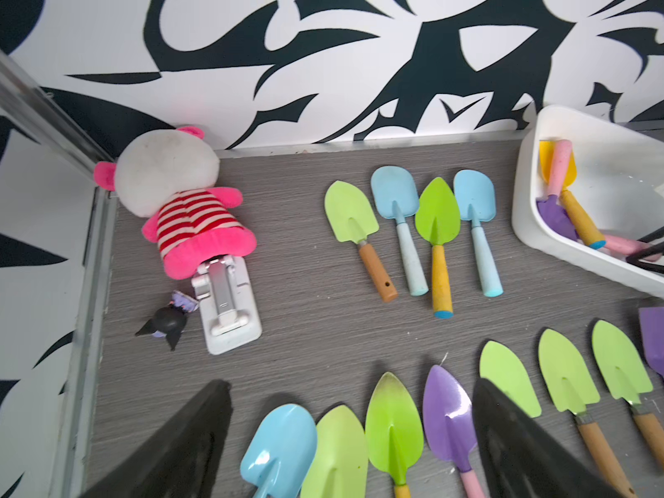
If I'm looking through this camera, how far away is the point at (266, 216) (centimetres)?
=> 42.6
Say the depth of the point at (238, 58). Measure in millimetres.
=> 343
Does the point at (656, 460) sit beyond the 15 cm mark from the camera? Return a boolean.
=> true
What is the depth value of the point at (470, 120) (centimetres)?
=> 50.7
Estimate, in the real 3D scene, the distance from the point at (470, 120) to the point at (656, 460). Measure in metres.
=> 0.538
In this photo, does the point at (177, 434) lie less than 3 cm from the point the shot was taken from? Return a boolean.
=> false
